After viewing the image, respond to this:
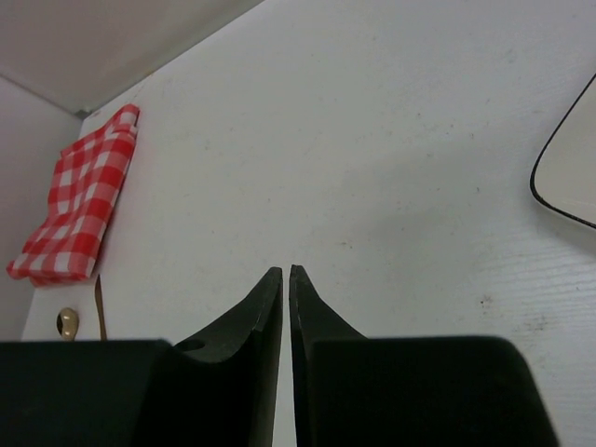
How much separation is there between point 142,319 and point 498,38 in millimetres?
459

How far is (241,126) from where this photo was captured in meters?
0.44

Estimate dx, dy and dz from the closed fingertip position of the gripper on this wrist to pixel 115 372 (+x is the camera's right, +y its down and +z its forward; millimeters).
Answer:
(-11, -6, -117)

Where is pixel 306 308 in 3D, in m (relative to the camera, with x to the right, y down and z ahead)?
(0.002, 0.022, 0.097)

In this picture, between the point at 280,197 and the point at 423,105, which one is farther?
the point at 280,197

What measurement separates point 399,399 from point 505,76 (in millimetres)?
313

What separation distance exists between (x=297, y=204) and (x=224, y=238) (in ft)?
0.32

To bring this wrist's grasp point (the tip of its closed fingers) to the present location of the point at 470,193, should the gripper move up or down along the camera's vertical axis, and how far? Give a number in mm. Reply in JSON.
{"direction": "up", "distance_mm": 43}

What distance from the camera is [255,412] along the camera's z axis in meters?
0.06

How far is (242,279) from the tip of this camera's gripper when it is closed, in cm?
22.3

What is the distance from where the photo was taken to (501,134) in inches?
10.39

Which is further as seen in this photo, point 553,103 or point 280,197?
point 280,197

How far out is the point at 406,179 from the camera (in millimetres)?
296

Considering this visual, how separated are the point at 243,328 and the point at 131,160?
571 mm

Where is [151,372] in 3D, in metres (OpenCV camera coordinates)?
(-0.013, 0.013, 0.032)

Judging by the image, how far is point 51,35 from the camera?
0.60 m

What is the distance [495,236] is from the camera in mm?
245

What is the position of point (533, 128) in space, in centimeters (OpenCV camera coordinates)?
(16.2, -6.8, 25.3)

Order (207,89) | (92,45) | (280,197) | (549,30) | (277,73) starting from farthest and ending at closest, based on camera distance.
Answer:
(92,45)
(207,89)
(277,73)
(280,197)
(549,30)

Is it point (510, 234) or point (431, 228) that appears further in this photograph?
point (431, 228)

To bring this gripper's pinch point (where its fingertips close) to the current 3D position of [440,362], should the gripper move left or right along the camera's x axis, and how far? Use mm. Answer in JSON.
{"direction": "right", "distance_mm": 17}

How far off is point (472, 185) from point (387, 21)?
200mm

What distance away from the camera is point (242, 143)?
0.43 metres

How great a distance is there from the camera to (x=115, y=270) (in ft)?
1.66

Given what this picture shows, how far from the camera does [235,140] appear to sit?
44.0cm

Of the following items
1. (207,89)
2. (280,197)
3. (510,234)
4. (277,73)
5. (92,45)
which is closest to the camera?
(510,234)

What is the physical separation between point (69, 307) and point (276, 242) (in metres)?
0.37
